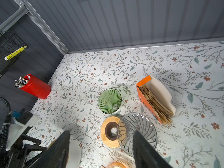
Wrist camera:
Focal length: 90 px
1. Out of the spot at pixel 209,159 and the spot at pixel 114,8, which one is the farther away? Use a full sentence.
Out of the spot at pixel 209,159 and the spot at pixel 114,8, the one further from the camera is the spot at pixel 114,8.
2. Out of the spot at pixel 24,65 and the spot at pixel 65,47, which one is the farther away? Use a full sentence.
Out of the spot at pixel 24,65 and the spot at pixel 65,47, the one further from the camera is the spot at pixel 65,47.
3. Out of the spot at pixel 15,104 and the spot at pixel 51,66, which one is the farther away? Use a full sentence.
Out of the spot at pixel 15,104 and the spot at pixel 51,66, the one further from the camera is the spot at pixel 51,66.
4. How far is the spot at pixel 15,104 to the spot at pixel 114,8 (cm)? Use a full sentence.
The real-world distance between the spot at pixel 15,104 and the spot at pixel 114,8 is approximately 80.0 centimeters.
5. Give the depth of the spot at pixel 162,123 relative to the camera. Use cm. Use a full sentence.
The camera is separated from the spot at pixel 162,123 by 34.3 centimeters.
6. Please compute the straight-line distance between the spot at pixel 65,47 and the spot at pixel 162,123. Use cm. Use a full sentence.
The spot at pixel 65,47 and the spot at pixel 162,123 sit about 87.3 centimeters from each other.
